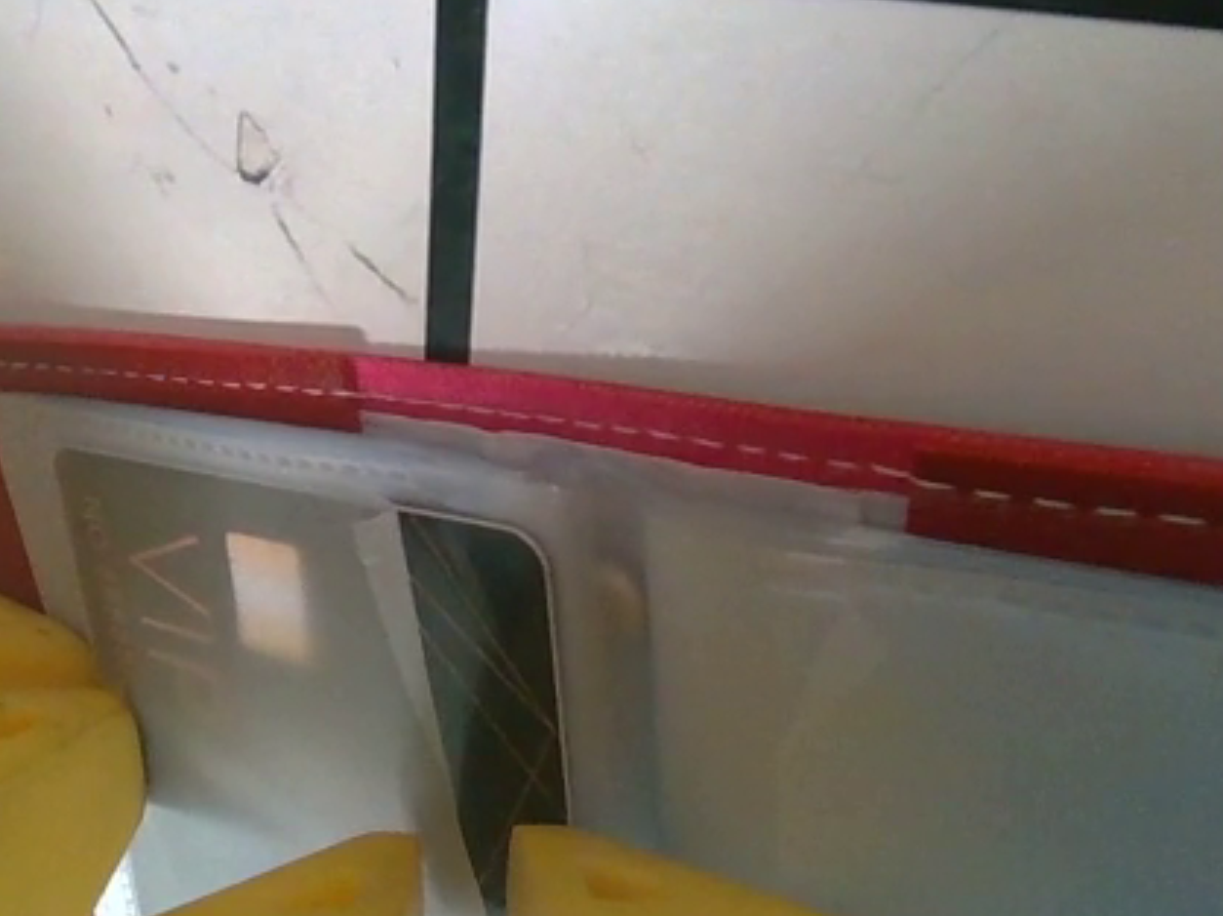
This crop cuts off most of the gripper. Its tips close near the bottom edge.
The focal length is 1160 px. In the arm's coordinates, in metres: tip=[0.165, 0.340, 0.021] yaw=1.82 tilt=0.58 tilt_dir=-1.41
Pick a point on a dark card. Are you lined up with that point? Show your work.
Dark card: at (504, 627)
Spot straight below the gripper: (521, 831)
Error right in the image ≈ -0.001 m
Error up in the image ≈ 0.021 m
Image right, in the arm's axes = (cos(yaw), sin(yaw)) = (cos(1.82), sin(1.82)) = (-0.247, 0.969)
Image up, in the arm's axes = (-sin(yaw), cos(yaw)) = (-0.969, -0.247)
Move = error right × image right + error up × image up = -0.001 × (-0.247, 0.969) + 0.021 × (-0.969, -0.247) = (-0.020, -0.006) m
Target = tip + move = (0.165, 0.340) + (-0.020, -0.006) = (0.145, 0.334) m
Length of the move = √((-0.020)² + (-0.006)²) = 0.021 m
Lined up (within 0.02 m)? 0.021 ≥ 0.02, so no
